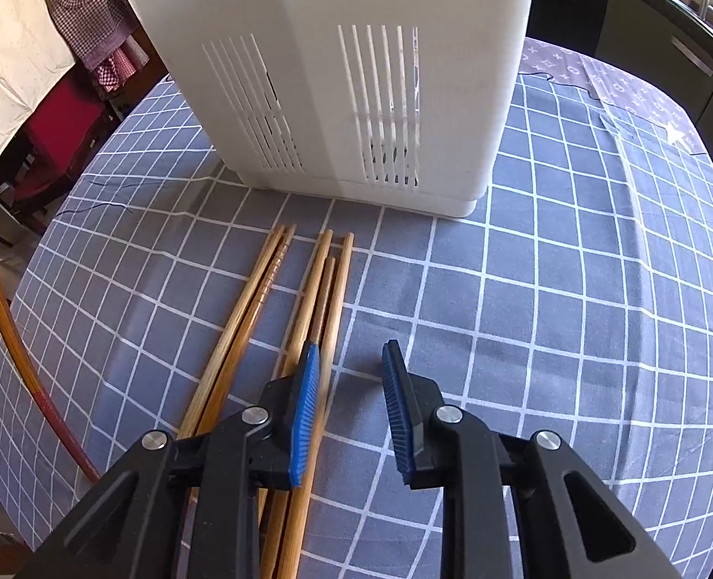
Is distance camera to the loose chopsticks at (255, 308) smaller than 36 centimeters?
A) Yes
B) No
A
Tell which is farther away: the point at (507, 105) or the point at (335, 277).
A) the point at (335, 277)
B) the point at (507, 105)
A
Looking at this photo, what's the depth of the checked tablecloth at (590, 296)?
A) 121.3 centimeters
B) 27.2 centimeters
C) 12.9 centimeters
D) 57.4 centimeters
C
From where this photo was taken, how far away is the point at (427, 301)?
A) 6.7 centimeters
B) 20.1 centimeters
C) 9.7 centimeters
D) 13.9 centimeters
D
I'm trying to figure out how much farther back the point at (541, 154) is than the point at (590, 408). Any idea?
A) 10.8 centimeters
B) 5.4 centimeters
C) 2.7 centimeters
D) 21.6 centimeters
B
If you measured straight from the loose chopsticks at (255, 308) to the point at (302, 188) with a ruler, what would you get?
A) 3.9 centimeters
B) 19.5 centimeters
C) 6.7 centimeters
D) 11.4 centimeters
C
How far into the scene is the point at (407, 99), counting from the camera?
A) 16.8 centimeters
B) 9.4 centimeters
B
